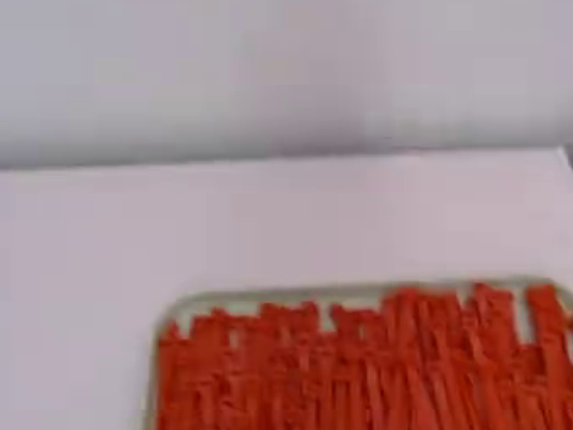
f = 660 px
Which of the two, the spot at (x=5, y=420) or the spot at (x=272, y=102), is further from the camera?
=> spot at (x=272, y=102)
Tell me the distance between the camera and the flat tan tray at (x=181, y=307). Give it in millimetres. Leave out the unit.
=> 413
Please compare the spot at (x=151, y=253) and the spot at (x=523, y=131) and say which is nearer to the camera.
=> spot at (x=151, y=253)
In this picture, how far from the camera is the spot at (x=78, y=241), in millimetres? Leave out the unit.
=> 463
